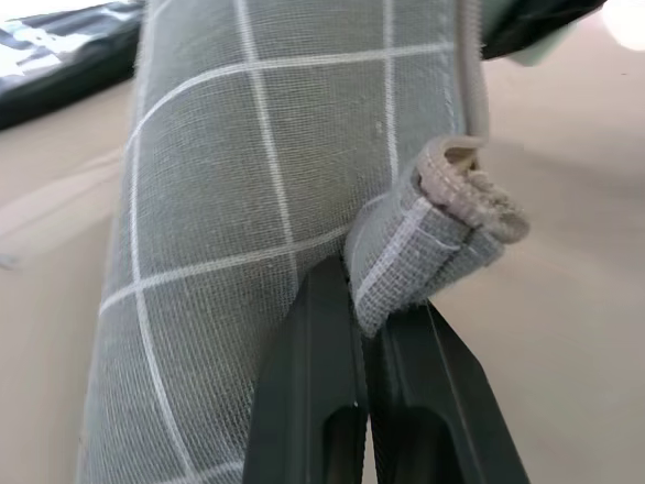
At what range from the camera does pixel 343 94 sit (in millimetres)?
97

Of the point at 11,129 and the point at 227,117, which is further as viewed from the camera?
the point at 11,129

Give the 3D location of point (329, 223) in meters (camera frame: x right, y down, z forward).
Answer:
(0.002, -0.004, 0.093)

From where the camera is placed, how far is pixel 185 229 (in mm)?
89

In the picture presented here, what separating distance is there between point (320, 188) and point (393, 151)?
19 millimetres

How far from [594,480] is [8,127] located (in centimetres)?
37.8

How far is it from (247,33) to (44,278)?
151 millimetres

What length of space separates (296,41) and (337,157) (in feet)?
0.089

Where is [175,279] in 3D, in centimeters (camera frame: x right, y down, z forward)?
(-2.9, 0.8, 8.6)

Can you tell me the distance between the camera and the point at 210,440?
0.079m

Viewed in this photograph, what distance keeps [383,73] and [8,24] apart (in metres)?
0.512

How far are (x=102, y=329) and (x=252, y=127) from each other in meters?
0.056

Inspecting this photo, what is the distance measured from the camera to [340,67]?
0.097 metres

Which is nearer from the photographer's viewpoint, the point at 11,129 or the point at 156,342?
the point at 156,342

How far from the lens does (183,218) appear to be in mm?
89

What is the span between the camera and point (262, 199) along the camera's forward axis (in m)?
0.091

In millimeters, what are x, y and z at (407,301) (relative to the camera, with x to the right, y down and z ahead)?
(13, 9, 66)

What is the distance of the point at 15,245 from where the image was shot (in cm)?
20.4

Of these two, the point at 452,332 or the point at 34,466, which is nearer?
the point at 452,332

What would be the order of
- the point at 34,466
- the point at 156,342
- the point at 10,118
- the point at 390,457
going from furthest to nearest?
the point at 10,118
the point at 34,466
the point at 156,342
the point at 390,457

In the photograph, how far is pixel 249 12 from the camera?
0.314ft

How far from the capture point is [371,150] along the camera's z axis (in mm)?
98

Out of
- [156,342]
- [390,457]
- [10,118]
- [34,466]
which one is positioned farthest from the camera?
[10,118]
